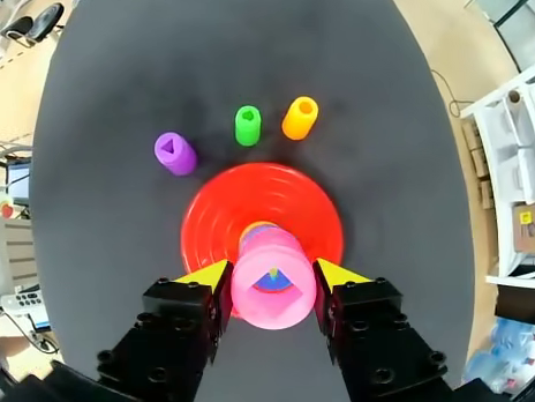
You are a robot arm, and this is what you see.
### the orange cylinder at (301, 116), width
Report lengths in mm. Format: JSON
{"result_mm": 28}

### Not the pixel distance, the real one: how far is the green cylinder at (247, 124) from the purple cylinder at (175, 154) (mm)? Format: JSON
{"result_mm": 73}

### From where this photo was taken, how far away is the orange cylinder at (301, 116) (mm)? Format: JSON
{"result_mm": 234}

### What's the z-distance of the green cylinder at (247, 124) from the camera (mm)? Format: JSON
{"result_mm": 226}

